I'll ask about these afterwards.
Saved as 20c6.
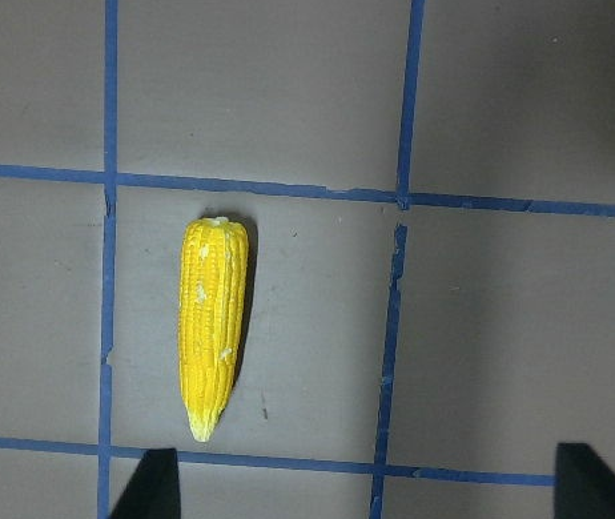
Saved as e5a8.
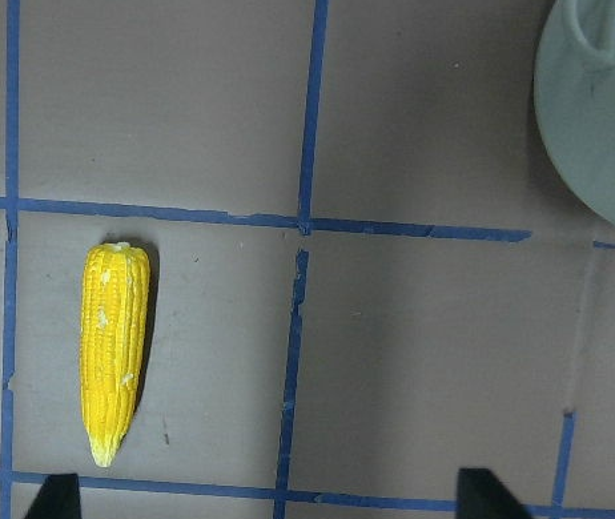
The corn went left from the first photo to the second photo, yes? yes
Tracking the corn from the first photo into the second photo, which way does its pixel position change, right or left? left
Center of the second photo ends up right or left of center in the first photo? right
